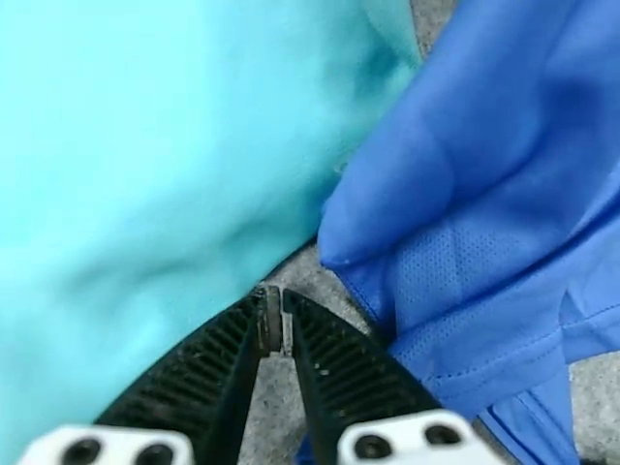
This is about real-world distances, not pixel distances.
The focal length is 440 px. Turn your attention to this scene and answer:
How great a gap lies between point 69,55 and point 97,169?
34mm

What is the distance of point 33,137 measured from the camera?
0.13 m

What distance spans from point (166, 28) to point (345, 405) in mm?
115

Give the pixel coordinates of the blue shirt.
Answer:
(484, 242)

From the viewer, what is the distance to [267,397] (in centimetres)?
15.1

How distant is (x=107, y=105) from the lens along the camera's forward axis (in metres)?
0.13

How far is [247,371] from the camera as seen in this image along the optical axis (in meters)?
0.11

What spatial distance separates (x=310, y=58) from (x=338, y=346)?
85 mm

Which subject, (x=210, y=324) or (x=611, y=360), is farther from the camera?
(x=611, y=360)

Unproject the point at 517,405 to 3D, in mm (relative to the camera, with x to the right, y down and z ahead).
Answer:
(76, 61, 152)

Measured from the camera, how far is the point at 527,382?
0.481 ft

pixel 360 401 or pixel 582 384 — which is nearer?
pixel 360 401

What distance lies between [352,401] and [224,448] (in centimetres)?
2.6

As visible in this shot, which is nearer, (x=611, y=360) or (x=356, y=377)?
(x=356, y=377)

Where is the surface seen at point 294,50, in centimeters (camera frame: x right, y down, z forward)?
(-0.1, -5.4, 13.4)

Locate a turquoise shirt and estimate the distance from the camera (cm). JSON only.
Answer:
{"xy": [145, 145], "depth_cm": 13.0}

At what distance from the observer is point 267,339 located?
4.94 inches

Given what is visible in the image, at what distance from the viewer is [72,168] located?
0.421ft

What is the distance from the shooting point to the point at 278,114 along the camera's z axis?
5.12 inches
